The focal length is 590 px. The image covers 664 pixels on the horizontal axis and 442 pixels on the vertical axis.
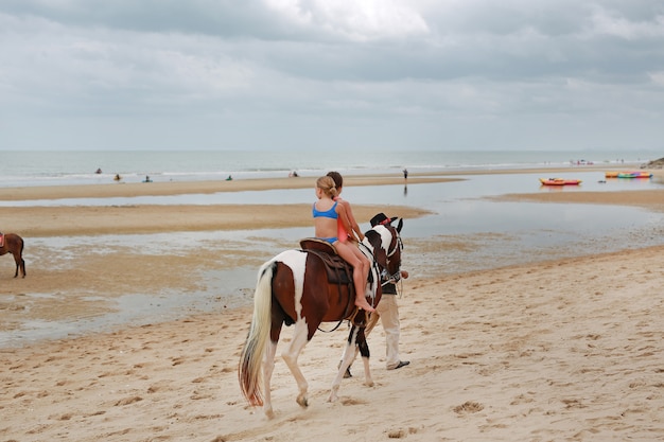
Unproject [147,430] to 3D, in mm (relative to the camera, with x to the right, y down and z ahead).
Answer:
(-2058, 2348, 6625)

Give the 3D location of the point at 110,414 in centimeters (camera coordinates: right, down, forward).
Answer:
(-273, 239, 730)

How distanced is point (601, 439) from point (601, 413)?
606 millimetres

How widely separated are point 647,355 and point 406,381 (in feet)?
9.79

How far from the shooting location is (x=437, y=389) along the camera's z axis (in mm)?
6910

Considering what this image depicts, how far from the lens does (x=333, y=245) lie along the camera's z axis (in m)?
6.89

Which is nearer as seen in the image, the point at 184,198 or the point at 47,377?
the point at 47,377

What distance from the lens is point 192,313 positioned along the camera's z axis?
13195 mm

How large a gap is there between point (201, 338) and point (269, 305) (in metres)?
5.03

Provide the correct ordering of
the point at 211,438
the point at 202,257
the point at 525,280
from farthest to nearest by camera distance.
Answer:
the point at 202,257 → the point at 525,280 → the point at 211,438

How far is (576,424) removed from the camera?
545cm

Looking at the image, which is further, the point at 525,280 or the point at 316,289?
the point at 525,280

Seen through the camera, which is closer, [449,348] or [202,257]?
[449,348]

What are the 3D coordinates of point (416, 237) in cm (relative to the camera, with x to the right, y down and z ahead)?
(343, 69, 2412)

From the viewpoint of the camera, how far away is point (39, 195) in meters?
48.0

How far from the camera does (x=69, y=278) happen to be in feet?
55.2

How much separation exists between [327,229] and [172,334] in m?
5.74

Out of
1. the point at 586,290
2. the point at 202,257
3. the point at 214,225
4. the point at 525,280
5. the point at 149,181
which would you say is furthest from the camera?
the point at 149,181

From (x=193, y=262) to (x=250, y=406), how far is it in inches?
498

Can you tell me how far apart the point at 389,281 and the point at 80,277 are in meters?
12.1

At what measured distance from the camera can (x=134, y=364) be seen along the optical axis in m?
9.46

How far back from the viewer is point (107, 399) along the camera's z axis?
791 cm

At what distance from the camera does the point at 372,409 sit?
6.53 meters
